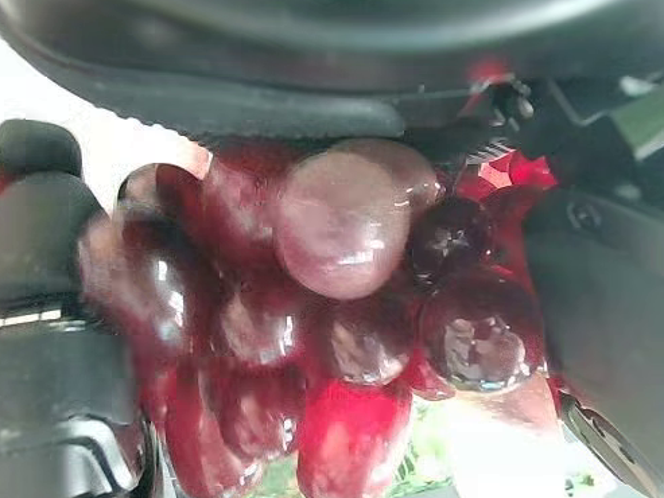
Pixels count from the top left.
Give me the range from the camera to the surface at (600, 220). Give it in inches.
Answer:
~2.3 inches
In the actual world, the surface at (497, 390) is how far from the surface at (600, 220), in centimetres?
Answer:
~3.6 centimetres
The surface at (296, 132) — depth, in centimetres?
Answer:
~6.7 centimetres
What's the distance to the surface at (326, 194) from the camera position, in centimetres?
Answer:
~7.4 centimetres
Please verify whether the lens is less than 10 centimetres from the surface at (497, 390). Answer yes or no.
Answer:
Yes
